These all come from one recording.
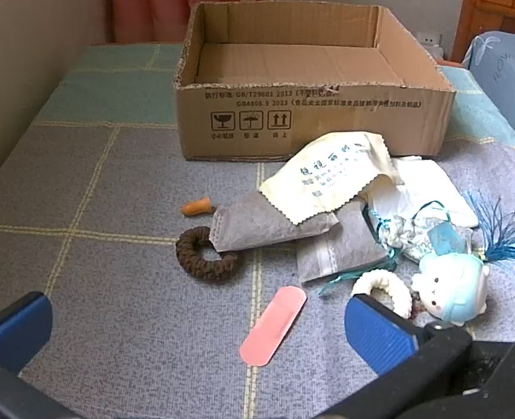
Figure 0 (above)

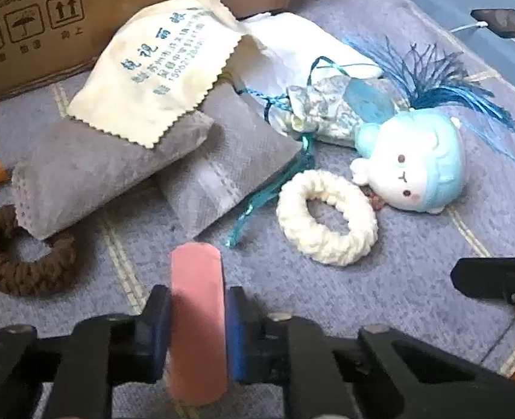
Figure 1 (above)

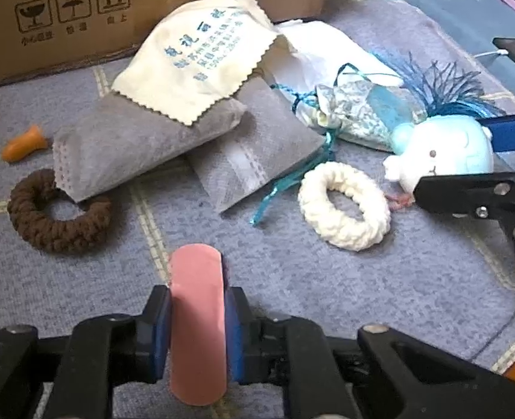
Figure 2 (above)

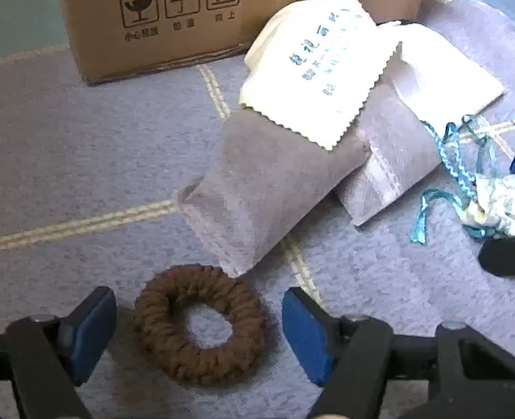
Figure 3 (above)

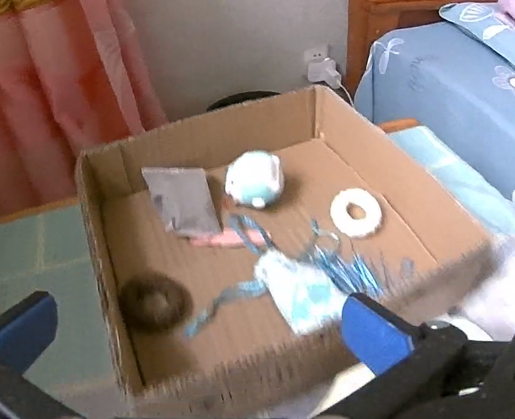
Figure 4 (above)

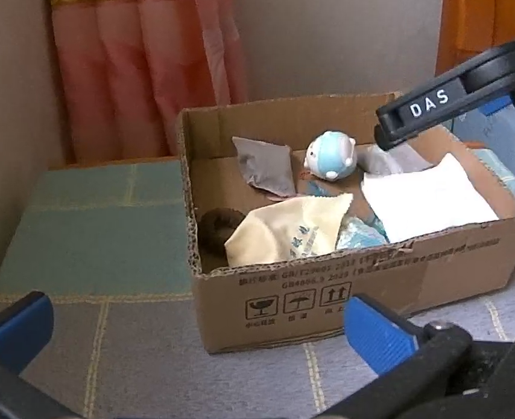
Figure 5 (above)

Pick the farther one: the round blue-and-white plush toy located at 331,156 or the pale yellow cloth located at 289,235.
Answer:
The round blue-and-white plush toy
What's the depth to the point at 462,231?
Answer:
28.2 centimetres
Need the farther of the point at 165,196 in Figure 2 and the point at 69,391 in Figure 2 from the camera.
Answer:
The point at 165,196 in Figure 2
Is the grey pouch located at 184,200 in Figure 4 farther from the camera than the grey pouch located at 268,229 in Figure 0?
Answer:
Yes
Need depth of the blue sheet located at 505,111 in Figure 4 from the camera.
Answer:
78.2 centimetres
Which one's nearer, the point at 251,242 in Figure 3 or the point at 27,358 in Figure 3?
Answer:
The point at 27,358 in Figure 3
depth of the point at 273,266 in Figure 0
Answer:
32.8 centimetres
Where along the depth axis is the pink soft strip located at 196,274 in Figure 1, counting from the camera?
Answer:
16.5 centimetres
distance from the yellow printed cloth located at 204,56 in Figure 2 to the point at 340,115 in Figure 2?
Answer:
7.8 centimetres
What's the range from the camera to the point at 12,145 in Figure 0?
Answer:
44.5 centimetres
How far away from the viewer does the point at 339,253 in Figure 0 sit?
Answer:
31.5 centimetres
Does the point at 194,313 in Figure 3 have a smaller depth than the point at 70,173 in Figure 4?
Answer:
Yes
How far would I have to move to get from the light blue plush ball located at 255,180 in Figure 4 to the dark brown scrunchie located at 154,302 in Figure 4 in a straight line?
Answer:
13.2 centimetres
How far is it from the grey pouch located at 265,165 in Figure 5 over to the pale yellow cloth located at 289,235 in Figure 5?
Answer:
9.9 centimetres
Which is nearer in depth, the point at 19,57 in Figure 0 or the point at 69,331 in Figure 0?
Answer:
The point at 69,331 in Figure 0
